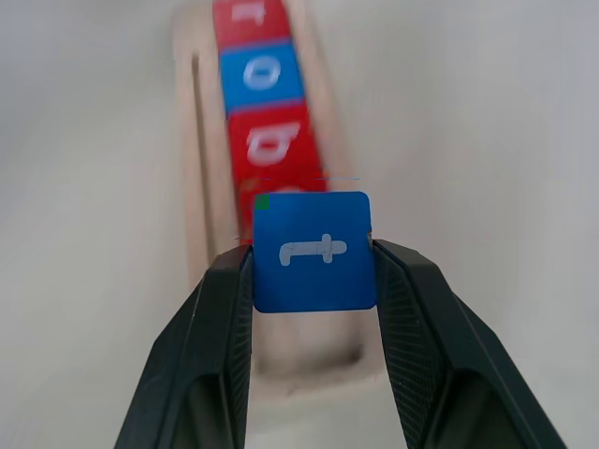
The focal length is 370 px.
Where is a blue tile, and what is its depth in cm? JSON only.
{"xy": [313, 252], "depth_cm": 9.4}
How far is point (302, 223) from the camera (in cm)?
9.6
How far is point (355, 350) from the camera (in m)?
0.115
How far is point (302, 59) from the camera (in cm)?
15.2
